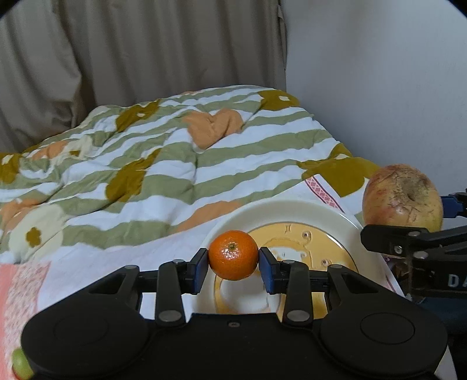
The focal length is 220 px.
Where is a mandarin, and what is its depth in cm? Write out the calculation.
Position in the image: (233, 255)
Edges: (233, 230), (233, 280)
Size in pixels = 280 - 230 = 50 px
Physical size ~ 3.5 cm
Depth = focal length * physical size / size in pixels = 220 * 3.5 / 50 = 15.4 cm
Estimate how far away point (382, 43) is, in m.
0.435
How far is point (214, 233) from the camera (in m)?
0.231
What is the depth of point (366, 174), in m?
0.435
